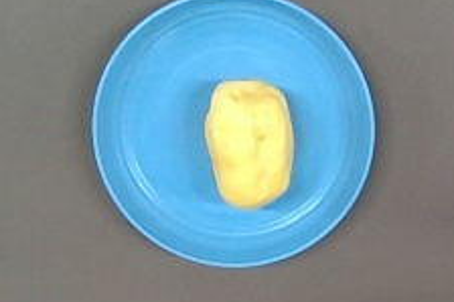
Input: Would the plate at pixel (219, 35) slide through a gap that the potato only barely fits through?
Output: no
Input: With only a small cloth at hand, which would be easier to cover completely, the plate at pixel (219, 35) or the potato?
Output: the potato
